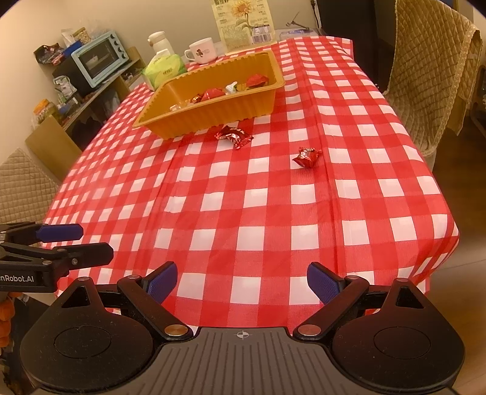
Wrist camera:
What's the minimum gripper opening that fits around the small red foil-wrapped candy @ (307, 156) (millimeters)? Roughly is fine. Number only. 24
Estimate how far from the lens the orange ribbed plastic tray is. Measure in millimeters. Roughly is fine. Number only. 341
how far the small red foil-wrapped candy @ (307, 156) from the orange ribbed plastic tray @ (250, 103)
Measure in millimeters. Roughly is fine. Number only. 149
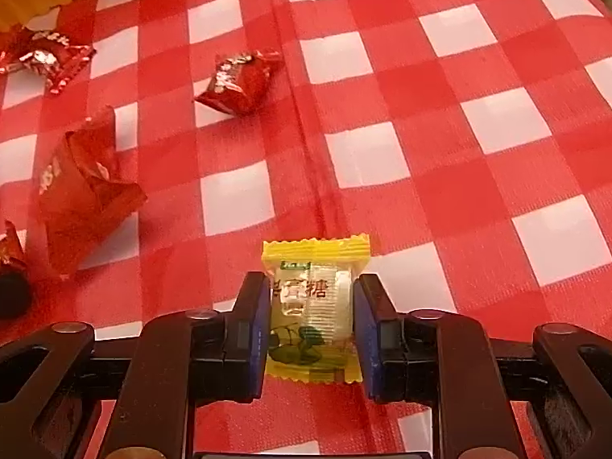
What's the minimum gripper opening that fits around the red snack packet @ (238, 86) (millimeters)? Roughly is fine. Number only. 24
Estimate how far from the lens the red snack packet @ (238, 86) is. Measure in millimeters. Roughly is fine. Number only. 242
